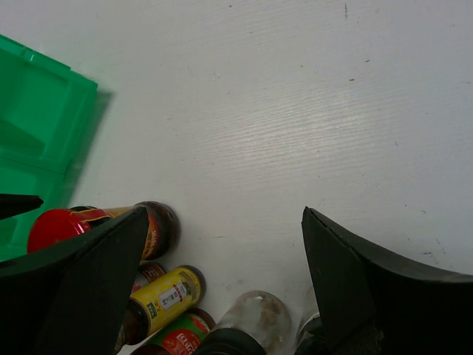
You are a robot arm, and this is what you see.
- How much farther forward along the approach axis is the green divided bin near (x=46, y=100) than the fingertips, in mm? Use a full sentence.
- Only counting the approach direction, the green divided bin near (x=46, y=100) is forward of the fingertip plane by 232 millimeters.
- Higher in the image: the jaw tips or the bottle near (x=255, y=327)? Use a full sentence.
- The jaw tips are higher in the image.
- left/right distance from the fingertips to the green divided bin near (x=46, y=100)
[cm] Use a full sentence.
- The side-to-side move that centers the gripper on the green divided bin near (x=46, y=100) is 24.0 centimeters to the left.
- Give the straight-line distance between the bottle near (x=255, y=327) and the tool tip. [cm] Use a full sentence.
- The Euclidean distance from the gripper fingertips to the bottle near (x=255, y=327) is 12.9 centimeters.
